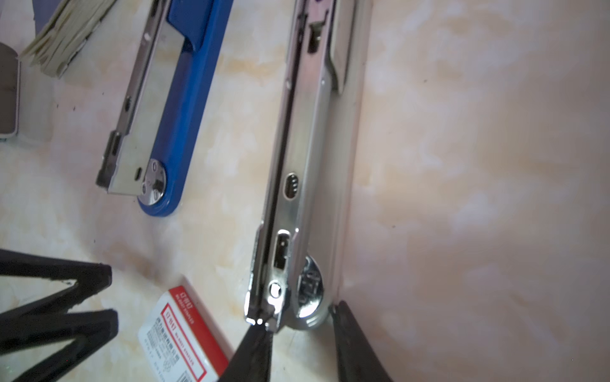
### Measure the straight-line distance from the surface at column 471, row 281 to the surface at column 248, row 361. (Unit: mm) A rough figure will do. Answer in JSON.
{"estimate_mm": 84}

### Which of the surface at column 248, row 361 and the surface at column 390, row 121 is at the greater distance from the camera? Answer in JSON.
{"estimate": "surface at column 390, row 121"}

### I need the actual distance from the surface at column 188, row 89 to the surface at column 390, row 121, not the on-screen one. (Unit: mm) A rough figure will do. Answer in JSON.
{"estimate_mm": 123}

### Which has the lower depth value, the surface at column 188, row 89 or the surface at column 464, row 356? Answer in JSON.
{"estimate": "surface at column 464, row 356"}

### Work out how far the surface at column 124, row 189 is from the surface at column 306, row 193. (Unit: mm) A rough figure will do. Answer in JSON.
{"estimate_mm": 110}

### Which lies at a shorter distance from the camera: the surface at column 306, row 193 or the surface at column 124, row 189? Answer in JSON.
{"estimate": "surface at column 306, row 193"}

